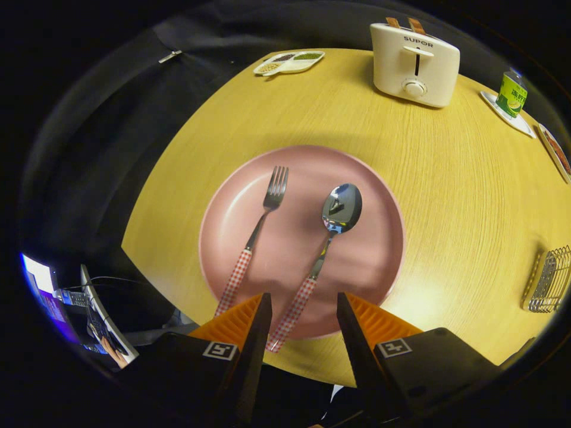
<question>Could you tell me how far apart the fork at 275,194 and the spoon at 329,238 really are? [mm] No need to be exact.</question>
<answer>Just about 83 mm.</answer>
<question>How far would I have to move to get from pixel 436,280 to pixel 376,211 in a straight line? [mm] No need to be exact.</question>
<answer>104 mm or so.</answer>
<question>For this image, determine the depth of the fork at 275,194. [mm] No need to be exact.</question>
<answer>About 216 mm from the camera.</answer>
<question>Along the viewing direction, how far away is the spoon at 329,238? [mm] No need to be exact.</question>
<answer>Depth: 176 mm.</answer>
